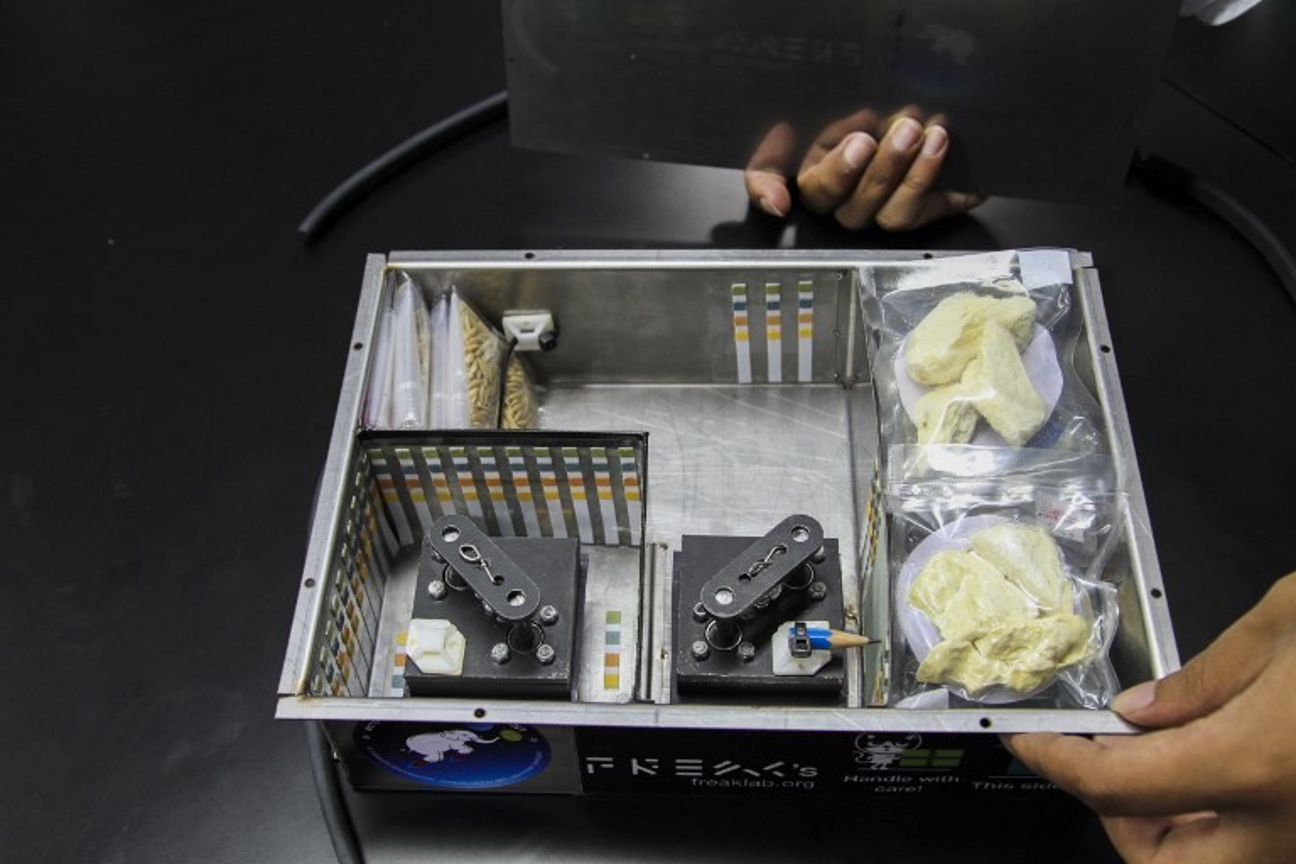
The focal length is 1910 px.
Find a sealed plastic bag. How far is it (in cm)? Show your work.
Pixel: (1004, 577)
Opposite edges: (994, 449), (1015, 702)
Apparent size = √((1015 − 994)² + (702 − 449)²) = 254 px
Real size ≈ 9.4 cm
Distance from the camera = focal length × real size / apparent size = 1910 × 9.4 / 254 = 70.7 cm
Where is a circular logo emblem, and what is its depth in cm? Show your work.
Pixel: (456, 753)
Opposite edges: (356, 745), (547, 760)
Apparent size = √((547 − 356)² + (760 − 745)²) = 192 px
Real size ≈ 7.0 cm
Distance from the camera = focal length × real size / apparent size = 1910 × 7.0 / 192 = 69.6 cm
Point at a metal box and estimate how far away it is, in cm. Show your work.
Pixel: (648, 486)
Opposite edges: (311, 561), (1141, 493)
Apparent size = √((1141 − 311)² + (561 − 493)²) = 833 px
Real size ≈ 33.8 cm
Distance from the camera = focal length × real size / apparent size = 1910 × 33.8 / 833 = 77.5 cm
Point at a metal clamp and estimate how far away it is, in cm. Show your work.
Pixel: (761, 567)
Opposite edges: (706, 611), (819, 523)
Apparent size = √((819 − 706)² + (611 − 523)²) = 143 px
Real size ≈ 5.2 cm
Distance from the camera = focal length × real size / apparent size = 1910 × 5.2 / 143 = 69.5 cm
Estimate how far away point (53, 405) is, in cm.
86.6
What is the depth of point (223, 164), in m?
0.947
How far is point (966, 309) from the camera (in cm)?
75.7
